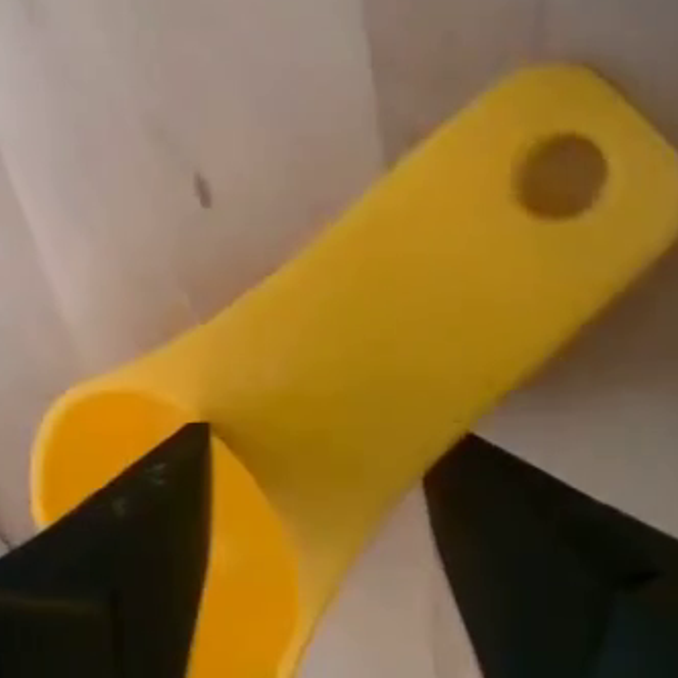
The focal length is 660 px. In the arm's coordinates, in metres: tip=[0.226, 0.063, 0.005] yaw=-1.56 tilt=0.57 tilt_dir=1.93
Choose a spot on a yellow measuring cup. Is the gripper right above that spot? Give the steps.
Yellow measuring cup: at (389, 354)
Where the gripper would land: (332, 454)
Offset right in the picture ≈ 0.009 m
Offset up in the picture ≈ 0.025 m
Picture right, in the arm's axes = (cos(yaw), sin(yaw)) = (cos(-1.56), sin(-1.56)) = (0.011, -1.000)
Picture up, in the arm's axes = (-sin(yaw), cos(yaw)) = (1.000, 0.011)
Move = offset right × picture right + offset up × picture up = 0.009 × (0.011, -1.000) + 0.025 × (1.000, 0.011) = (0.025, -0.009) m
New position = tip + move = (0.226, 0.063) + (0.025, -0.009) = (0.251, 0.054) m
Distance to move = √(0.025² + (-0.009)²) = 0.027 m
Lined up (within 0.02 m)? 0.027 ≥ 0.02, so no
